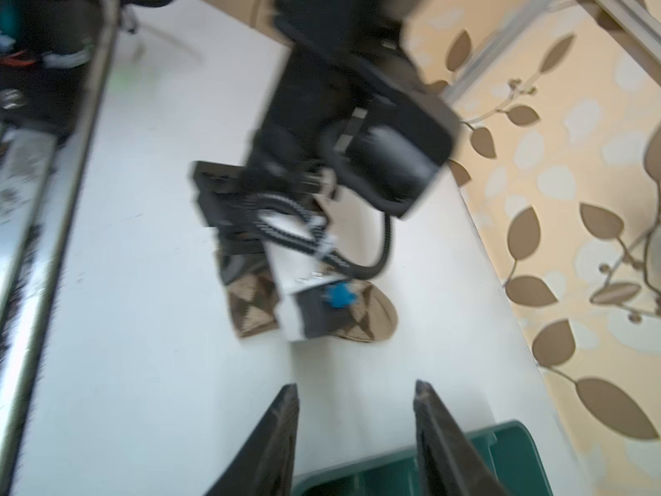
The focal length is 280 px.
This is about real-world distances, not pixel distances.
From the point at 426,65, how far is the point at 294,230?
2.409 feet

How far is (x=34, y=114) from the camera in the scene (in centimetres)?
26.1

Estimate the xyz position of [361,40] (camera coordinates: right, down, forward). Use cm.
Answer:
(1.6, -9.9, 13.9)

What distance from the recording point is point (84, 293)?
23.3 cm

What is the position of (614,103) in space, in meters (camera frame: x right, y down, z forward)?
(0.541, -0.258, 0.473)

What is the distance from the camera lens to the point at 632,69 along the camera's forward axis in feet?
1.492

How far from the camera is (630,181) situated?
0.450 metres

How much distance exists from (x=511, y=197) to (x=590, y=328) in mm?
298

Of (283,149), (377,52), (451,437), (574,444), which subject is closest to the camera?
(451,437)

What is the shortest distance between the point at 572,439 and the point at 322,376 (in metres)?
0.542

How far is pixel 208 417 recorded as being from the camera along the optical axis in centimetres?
23.5

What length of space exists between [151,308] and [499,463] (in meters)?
0.402

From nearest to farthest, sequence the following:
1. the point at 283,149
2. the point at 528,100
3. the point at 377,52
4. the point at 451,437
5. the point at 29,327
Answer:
the point at 451,437
the point at 377,52
the point at 283,149
the point at 29,327
the point at 528,100

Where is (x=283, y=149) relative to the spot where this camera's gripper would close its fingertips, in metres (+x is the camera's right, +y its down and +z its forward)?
(-0.037, -0.109, 0.088)

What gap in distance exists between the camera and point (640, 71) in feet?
1.461

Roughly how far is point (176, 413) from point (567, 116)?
78.7cm

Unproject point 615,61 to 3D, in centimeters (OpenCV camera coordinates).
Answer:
(54.7, -33.5, 47.5)

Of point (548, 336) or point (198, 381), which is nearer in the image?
point (198, 381)

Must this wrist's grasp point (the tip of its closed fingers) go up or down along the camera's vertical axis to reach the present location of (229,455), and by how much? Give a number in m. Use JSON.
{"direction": "down", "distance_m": 0.105}

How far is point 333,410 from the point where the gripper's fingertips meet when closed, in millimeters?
218

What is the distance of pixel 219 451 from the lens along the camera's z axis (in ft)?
0.753

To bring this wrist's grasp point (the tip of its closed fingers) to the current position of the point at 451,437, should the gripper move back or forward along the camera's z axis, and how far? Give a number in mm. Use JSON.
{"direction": "back", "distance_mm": 29}

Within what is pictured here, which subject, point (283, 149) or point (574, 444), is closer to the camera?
point (283, 149)

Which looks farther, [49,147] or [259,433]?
[49,147]

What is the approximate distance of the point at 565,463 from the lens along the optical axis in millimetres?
436

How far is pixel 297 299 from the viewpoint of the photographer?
0.612 ft

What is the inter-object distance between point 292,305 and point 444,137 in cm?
13.3
